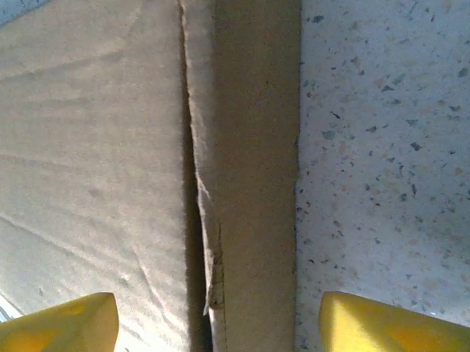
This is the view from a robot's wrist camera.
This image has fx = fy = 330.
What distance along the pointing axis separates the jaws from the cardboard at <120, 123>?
1.6 in.

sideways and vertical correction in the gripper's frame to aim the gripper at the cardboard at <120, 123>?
Left 1.3 in / up 1.7 in.

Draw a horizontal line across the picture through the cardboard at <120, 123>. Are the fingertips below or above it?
Below.

